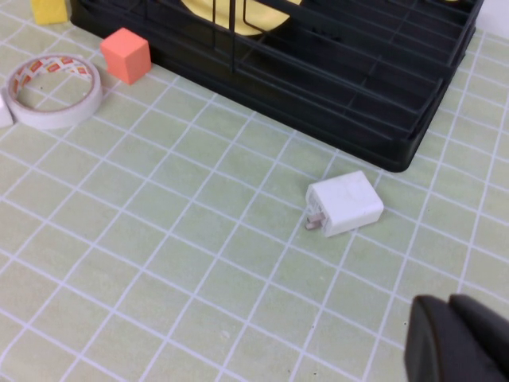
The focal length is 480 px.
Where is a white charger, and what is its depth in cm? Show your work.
Position in the image: (345, 203)
Edge pixels: (310, 213), (375, 192)
Apparent size = √((375 − 310)² + (213 − 192)²) = 68 px
Physical size ≈ 6.2 cm
Depth = focal length × physical size / apparent size = 480 × 6.2 / 68 = 43.8 cm
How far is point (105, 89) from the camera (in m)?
0.526
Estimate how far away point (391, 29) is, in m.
0.589
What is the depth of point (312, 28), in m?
0.586
